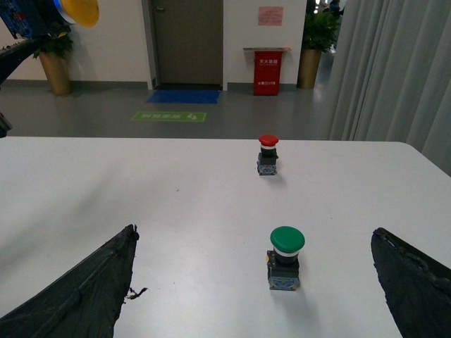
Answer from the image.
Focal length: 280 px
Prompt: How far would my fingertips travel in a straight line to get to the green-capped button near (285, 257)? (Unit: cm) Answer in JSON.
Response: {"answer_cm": 21.9}

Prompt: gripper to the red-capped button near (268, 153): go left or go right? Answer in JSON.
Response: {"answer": "right"}

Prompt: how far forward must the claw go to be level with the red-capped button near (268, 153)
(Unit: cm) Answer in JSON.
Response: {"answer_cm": 41.0}

